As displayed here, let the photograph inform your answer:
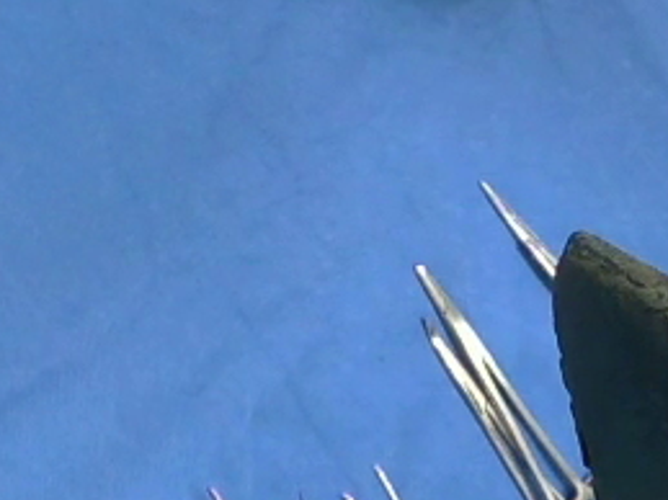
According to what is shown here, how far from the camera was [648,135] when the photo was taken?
1.570 feet

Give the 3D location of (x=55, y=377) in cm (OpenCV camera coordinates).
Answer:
(-8.7, 3.9, 31.5)

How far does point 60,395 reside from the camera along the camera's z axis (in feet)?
1.03

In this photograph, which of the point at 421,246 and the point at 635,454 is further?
the point at 421,246

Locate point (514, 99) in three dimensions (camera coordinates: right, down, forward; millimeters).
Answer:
(77, -66, 438)

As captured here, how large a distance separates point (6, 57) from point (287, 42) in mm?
109

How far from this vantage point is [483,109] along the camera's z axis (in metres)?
0.43

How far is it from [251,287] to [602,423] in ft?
0.77

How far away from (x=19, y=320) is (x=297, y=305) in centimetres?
10.0

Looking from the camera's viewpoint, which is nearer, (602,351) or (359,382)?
(602,351)

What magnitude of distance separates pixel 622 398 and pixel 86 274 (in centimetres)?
23.1

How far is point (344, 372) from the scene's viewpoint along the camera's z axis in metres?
0.37

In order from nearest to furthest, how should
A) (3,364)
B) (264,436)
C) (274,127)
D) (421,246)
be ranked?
(3,364) < (264,436) < (274,127) < (421,246)

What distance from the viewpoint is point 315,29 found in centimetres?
39.0

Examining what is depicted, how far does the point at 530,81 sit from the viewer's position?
17.55 inches

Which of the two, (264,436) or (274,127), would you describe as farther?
(274,127)

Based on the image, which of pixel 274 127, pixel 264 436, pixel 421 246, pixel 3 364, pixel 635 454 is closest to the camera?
pixel 635 454

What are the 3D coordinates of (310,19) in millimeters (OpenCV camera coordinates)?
(-9, -90, 390)

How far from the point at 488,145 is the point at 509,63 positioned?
0.138 ft

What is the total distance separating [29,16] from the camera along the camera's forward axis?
1.082 ft

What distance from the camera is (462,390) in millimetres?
398

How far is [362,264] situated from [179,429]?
94mm

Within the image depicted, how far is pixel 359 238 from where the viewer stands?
1.262ft
